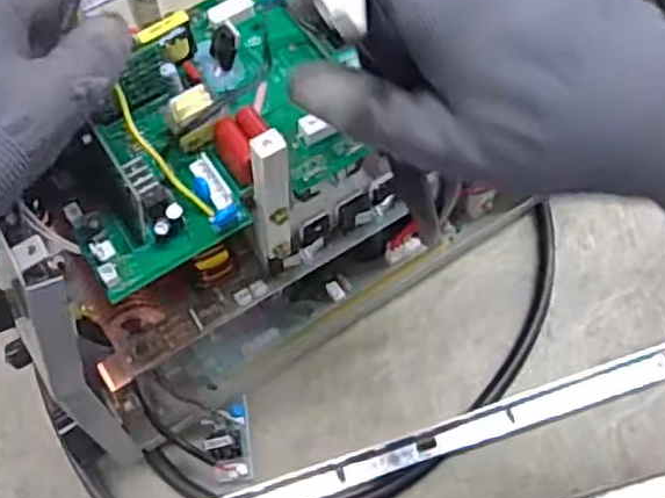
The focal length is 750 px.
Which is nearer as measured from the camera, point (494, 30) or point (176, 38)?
point (494, 30)

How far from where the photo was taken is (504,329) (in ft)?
1.676

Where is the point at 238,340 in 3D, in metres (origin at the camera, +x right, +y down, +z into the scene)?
(-0.060, 0.056, 0.462)

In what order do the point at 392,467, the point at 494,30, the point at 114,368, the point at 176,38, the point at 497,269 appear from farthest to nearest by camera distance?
the point at 497,269 > the point at 392,467 > the point at 114,368 > the point at 176,38 > the point at 494,30

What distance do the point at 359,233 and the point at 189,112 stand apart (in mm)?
133

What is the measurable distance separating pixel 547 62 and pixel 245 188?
0.147 m

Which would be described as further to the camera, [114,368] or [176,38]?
[114,368]

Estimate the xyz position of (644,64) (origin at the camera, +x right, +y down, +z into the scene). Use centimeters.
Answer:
(9.1, -5.5, 23.1)

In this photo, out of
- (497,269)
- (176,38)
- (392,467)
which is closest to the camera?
(176,38)

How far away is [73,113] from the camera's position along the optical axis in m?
0.267

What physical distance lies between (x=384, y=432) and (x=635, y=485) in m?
0.147

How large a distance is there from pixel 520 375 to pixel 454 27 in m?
0.314

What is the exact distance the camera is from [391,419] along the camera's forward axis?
1.599ft

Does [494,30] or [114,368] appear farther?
[114,368]

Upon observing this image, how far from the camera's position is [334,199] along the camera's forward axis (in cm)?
40.0

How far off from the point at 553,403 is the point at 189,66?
295 mm

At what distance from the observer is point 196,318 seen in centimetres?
40.0

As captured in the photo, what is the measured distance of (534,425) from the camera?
1.552 feet

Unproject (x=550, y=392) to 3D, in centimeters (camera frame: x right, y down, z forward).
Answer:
(12.9, 8.6, 47.5)

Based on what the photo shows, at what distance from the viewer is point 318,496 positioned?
449 millimetres

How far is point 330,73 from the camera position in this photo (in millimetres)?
255

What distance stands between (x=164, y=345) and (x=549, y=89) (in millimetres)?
248

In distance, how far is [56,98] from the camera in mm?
259
